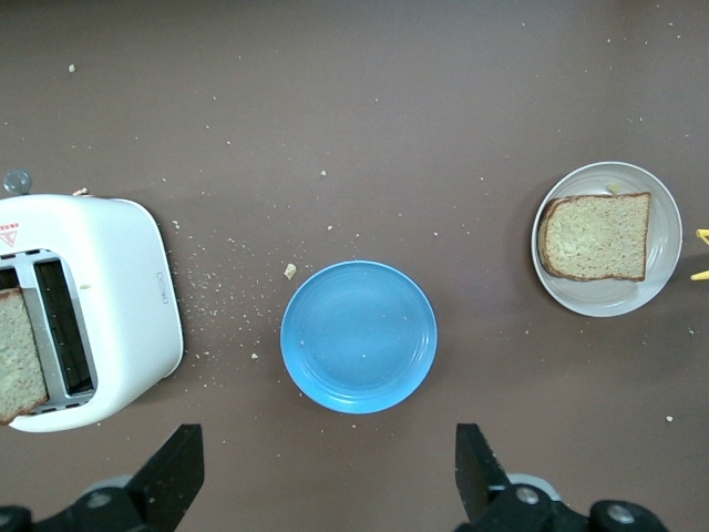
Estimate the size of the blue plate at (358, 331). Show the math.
Actual size: about 19.7 cm
Edges: (281, 336), (437, 336)
Size in the image = 437 - 281 = 156 px
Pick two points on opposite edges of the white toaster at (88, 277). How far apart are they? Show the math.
Actual size: about 21.5 cm
Edges: (82, 196), (100, 420)
Size in the image = sqrt((100 - 82)^2 + (420 - 196)^2) = 225 px
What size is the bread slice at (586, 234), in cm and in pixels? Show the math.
Actual size: about 14.2 cm
Edges: (538, 234), (646, 236)
Size in the image = sqrt((646 - 538)^2 + (236 - 234)^2) = 108 px
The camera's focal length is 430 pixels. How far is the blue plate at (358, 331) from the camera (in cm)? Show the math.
Depth = focal length * actual size / size in the image = 430 * 19.7 / 156 = 54.3 cm
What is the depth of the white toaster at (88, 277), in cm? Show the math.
Depth = focal length * actual size / size in the image = 430 * 21.5 / 225 = 41.1 cm
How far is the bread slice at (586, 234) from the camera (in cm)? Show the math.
Depth = focal length * actual size / size in the image = 430 * 14.2 / 108 = 56.5 cm
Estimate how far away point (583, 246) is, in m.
0.54
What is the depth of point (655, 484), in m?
0.60
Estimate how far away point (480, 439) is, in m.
0.14
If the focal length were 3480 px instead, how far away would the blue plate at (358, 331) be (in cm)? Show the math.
Depth = focal length * actual size / size in the image = 3480 * 19.7 / 156 = 439.5 cm
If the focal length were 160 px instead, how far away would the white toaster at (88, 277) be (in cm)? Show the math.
Depth = focal length * actual size / size in the image = 160 * 21.5 / 225 = 15.3 cm
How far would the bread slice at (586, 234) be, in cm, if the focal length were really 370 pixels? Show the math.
Depth = focal length * actual size / size in the image = 370 * 14.2 / 108 = 48.6 cm
